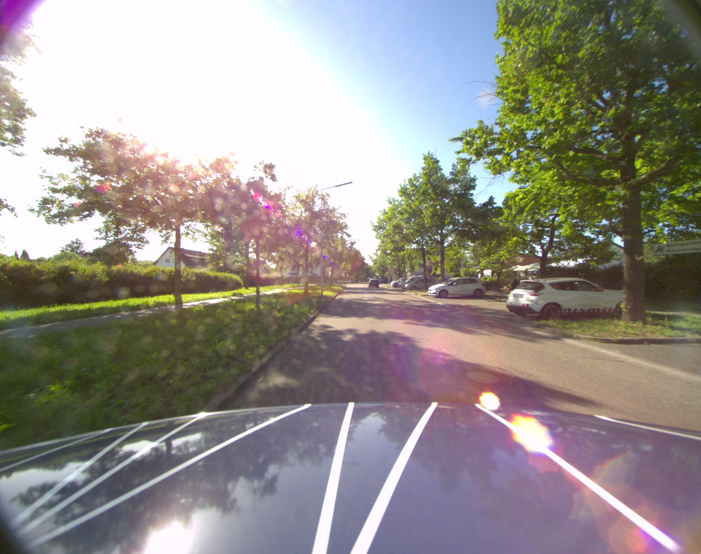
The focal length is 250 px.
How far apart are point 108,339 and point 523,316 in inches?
490

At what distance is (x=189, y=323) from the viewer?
769 centimetres

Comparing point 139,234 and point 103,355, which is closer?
point 103,355

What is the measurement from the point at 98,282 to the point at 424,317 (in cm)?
1910

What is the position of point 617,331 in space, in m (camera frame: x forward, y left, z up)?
(6.89, -7.43, -1.44)

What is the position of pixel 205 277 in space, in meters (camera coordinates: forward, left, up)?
(24.71, 14.74, 0.25)

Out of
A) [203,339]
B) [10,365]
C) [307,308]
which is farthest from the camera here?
[307,308]

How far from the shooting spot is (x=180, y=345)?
520cm

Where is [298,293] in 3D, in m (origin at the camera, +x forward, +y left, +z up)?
(22.05, 4.75, -1.24)

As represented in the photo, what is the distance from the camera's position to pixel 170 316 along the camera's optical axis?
29.0ft

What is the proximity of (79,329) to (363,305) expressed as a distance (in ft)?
37.7

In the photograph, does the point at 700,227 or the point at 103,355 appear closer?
the point at 103,355

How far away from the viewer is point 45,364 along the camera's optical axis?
13.2 feet

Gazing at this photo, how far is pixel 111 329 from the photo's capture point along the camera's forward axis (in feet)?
21.8

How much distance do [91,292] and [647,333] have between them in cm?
2451

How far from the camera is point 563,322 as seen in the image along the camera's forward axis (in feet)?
29.9

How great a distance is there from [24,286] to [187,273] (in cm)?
1063

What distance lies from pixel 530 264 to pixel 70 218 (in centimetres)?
3929

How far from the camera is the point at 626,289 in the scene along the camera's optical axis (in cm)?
707

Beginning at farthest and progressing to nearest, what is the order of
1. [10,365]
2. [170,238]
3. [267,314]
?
[170,238] → [267,314] → [10,365]

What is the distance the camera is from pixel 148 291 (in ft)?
59.4

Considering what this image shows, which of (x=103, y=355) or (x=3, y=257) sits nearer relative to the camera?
(x=103, y=355)

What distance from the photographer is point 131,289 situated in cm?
1678
